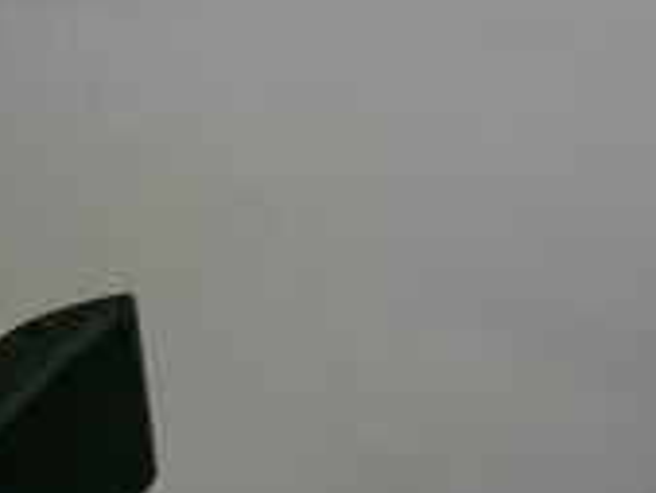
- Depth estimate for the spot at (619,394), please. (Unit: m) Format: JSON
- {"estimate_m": 0.18}
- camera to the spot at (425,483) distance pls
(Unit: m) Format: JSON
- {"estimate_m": 0.18}
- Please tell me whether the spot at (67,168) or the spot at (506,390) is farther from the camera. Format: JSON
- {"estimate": "spot at (67,168)"}
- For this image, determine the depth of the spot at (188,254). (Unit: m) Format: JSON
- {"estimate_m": 0.24}
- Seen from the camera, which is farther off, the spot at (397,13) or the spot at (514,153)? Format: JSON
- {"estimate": "spot at (397,13)"}
